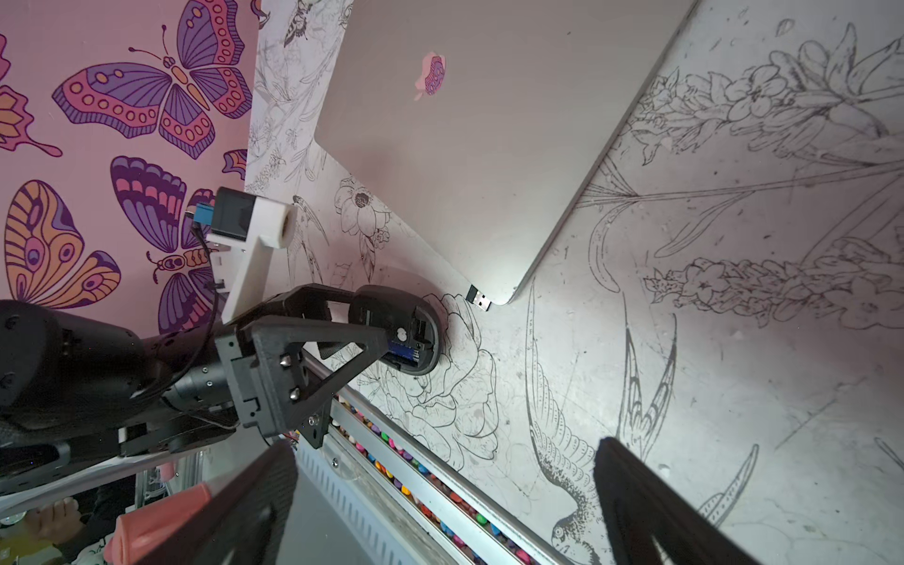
Q1. Horizontal alignment with the upturned mouse at x=406, y=333 requires moving which way, left or right?
A1. left

Q2. From the tips of the fingers, how far forward along the approach axis is the upturned mouse at x=406, y=333? I need it in inches. A rough figure will do. Number only.
A2. 6

